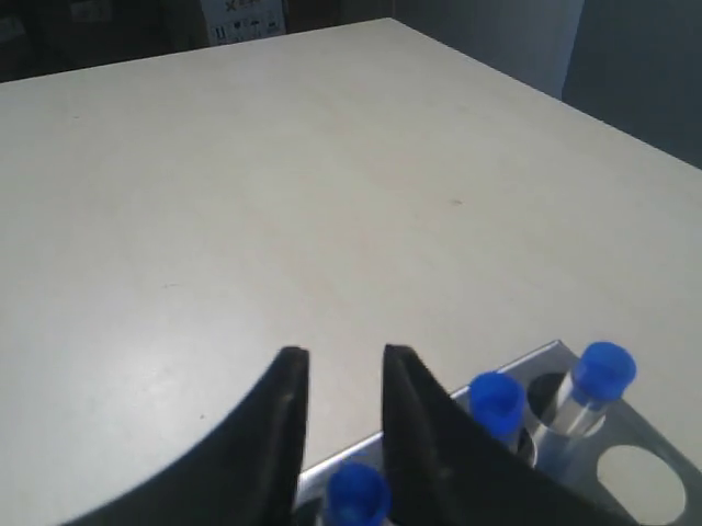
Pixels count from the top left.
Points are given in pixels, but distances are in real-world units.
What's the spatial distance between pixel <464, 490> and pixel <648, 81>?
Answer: 869 mm
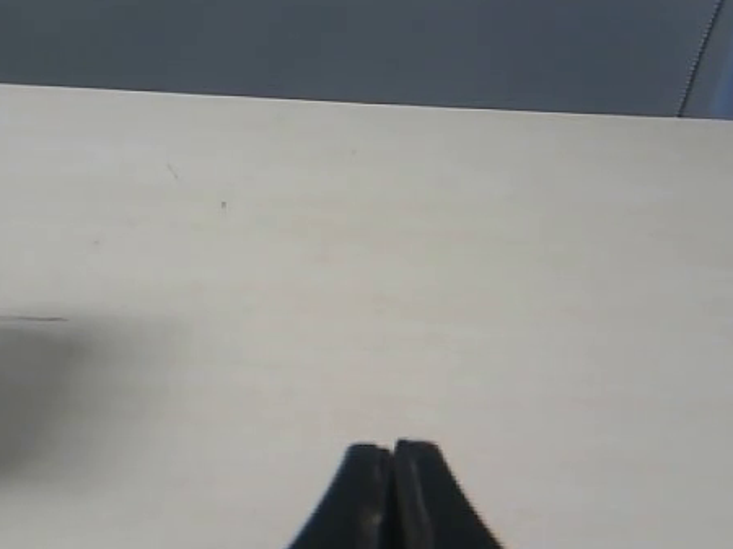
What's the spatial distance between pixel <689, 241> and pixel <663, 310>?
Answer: 86 mm
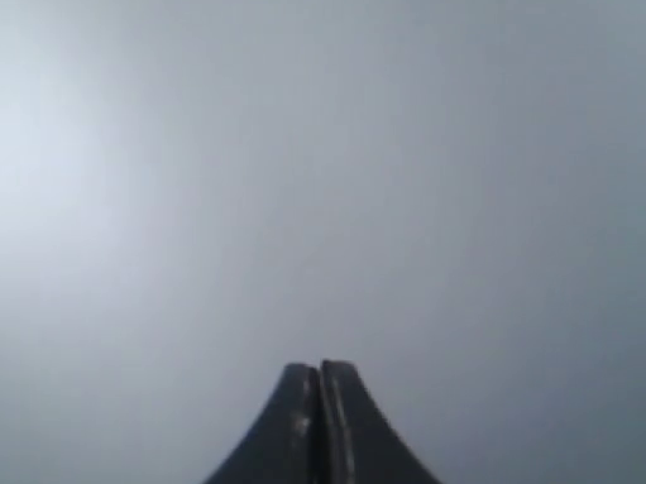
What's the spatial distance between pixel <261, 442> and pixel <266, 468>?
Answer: 7 mm
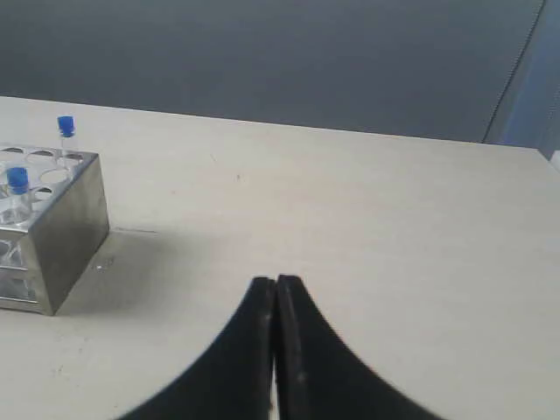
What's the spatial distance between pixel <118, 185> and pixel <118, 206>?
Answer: 42 mm
